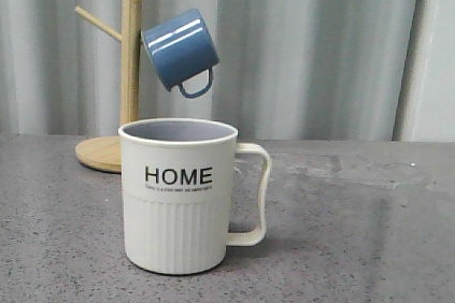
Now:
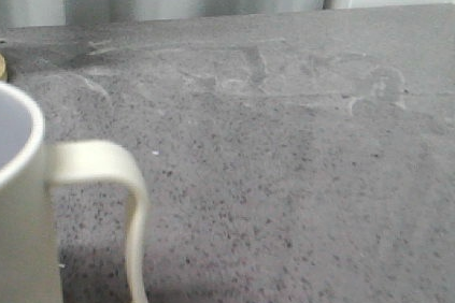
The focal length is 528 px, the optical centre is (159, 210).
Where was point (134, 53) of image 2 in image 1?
hidden
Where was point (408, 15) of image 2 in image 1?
[454, 146]
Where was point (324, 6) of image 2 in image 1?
[392, 137]
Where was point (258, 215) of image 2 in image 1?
[325, 221]
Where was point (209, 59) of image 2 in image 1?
[304, 159]
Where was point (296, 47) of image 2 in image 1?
[365, 158]
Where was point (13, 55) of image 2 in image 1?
hidden
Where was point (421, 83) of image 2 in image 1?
[448, 179]
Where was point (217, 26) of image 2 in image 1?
[312, 145]
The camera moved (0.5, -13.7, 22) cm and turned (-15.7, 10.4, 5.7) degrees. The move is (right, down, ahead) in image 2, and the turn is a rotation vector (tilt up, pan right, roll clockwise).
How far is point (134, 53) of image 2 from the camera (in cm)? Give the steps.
Match in image 1: hidden, so can't triangulate
Depth by eye ≈ 44.7 cm
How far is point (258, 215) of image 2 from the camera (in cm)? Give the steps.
Match in image 1: (325, 221)
Lens distortion: small
With the camera's turn undone = (325, 221) rotated by (15.7, -10.4, -5.7) degrees = (221, 64)
Shift in y = 64 − 215 = -151 px
Pixels from centre = 64 − 210 = -146 px
Depth = (focal length × move down − pixels from centre × move ahead) / shift = (528 × (-13.7) − (-146) × 22) / (-151) = (-7233.6 − (-3212)) / (-151) = -4021.6 / (-151) = 26.6 cm
